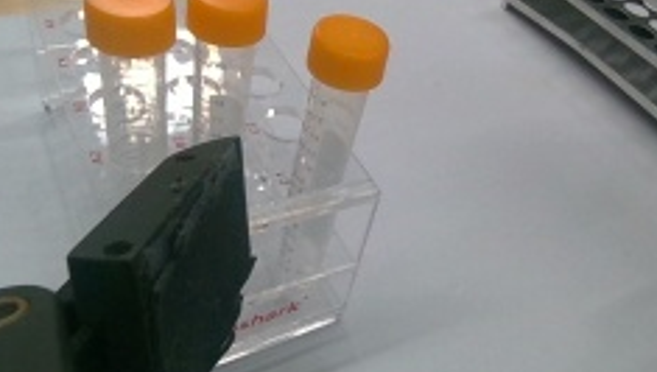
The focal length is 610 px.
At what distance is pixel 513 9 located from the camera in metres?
0.457

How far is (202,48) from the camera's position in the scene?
0.166m

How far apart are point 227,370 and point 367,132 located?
150 mm

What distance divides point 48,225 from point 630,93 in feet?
1.114

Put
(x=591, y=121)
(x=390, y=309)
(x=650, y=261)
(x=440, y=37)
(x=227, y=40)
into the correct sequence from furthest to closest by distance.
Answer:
(x=440, y=37), (x=591, y=121), (x=650, y=261), (x=390, y=309), (x=227, y=40)

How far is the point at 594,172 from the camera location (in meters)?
0.331

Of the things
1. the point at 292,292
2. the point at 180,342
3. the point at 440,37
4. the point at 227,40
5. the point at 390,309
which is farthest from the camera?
the point at 440,37

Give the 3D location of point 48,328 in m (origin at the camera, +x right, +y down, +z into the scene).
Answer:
(-0.028, 0.014, 0.065)

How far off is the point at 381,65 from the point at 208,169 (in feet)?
0.269

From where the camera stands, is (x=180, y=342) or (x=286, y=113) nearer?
(x=180, y=342)

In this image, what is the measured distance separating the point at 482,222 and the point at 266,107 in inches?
5.10

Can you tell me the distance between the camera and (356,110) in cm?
16.9

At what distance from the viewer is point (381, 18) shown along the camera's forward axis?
0.414m

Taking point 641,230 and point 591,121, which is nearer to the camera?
point 641,230

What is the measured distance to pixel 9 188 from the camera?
26.0 centimetres

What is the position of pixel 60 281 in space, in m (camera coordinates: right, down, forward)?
(-0.096, 0.034, 0.232)

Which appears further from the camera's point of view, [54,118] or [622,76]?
[622,76]

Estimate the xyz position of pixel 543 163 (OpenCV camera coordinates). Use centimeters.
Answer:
(12.1, -1.3, 32.8)

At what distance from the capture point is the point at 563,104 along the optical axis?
0.375 metres

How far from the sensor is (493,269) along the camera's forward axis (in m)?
0.267

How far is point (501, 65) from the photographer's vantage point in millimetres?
395

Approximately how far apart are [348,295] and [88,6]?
5.12 inches

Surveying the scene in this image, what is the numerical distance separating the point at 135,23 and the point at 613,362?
0.219 meters
